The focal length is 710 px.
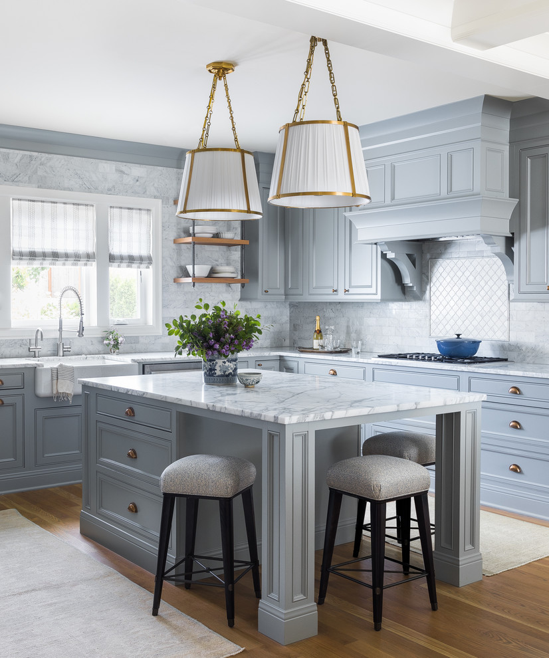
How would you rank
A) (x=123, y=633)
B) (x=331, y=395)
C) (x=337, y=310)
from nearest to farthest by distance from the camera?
1. (x=123, y=633)
2. (x=331, y=395)
3. (x=337, y=310)

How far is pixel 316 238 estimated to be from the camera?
21.0 ft

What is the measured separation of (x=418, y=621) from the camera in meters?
2.93

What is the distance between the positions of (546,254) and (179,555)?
3078 millimetres

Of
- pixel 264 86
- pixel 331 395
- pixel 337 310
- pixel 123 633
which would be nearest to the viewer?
pixel 123 633

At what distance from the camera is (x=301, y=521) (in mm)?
2762

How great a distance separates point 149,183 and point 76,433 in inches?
89.7

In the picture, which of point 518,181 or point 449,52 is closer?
point 449,52

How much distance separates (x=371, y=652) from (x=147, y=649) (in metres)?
0.84

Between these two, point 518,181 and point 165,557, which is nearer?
point 165,557

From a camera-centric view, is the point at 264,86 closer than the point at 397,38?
No

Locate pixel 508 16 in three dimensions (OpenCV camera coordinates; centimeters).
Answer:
(94, -126, 287)

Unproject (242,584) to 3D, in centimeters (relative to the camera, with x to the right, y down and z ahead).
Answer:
(-15, 120, 334)

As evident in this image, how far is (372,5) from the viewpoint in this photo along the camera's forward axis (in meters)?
2.85

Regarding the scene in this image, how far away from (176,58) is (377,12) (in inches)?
60.5

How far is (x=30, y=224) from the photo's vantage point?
5.67 meters

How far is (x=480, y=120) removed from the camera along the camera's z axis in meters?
4.75

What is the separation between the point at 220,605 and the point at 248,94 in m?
3.15

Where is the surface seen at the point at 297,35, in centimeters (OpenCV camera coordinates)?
(12, -150, 364)

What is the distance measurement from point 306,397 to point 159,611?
1115mm

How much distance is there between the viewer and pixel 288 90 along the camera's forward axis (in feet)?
15.0

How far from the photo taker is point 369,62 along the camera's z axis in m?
4.03

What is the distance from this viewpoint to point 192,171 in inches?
142
